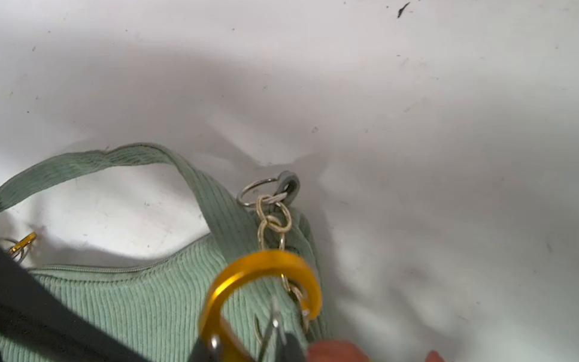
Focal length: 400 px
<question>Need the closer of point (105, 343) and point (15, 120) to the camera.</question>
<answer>point (105, 343)</answer>
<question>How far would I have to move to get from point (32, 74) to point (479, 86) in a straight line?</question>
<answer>15.2 inches</answer>
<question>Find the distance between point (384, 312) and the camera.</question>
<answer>8.4 inches</answer>
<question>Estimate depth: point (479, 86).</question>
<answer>8.6 inches</answer>
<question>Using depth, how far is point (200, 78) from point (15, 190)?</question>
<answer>6.5 inches</answer>
